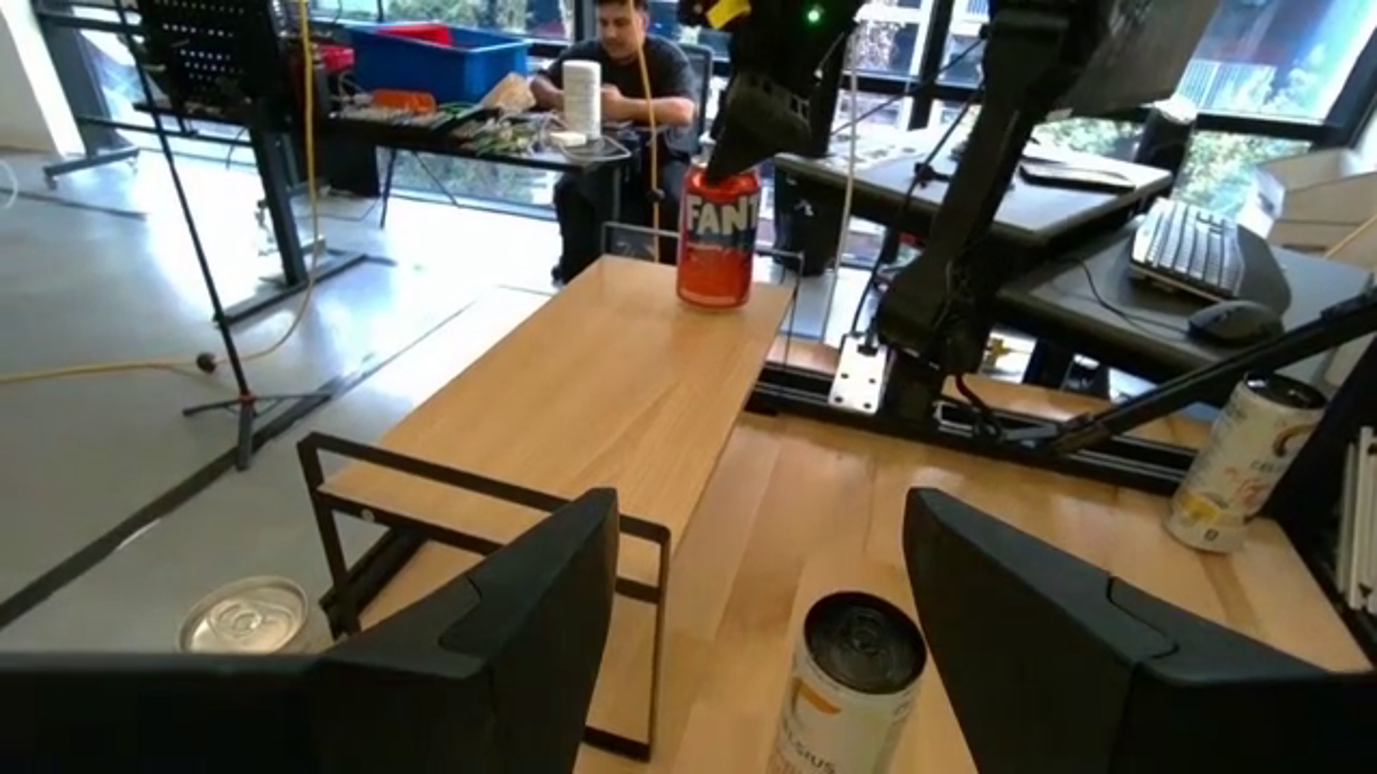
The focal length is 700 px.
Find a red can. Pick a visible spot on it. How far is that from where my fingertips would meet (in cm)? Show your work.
Where the fingertips would meet: pixel (759, 516), depth ≈ 11.0 cm
Red can: pixel (719, 216), depth ≈ 56.1 cm
Forward = object depth - fingertip depth = 56.1 - 11.0 = 45.1 cm
Right of the fingertips ≈ 1.0 cm
Down from the fingertips ≈ -16.3 cm
Total distance = sqrt(forward^2 + right^2 + down^2) = sqrt(45.1^2 + 1.0^2 + (-16.3)^2) = 48.0 cm
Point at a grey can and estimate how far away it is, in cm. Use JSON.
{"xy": [254, 615], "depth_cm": 33.0}
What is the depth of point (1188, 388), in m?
0.61
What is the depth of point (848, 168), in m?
1.09
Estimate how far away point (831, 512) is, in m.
0.61
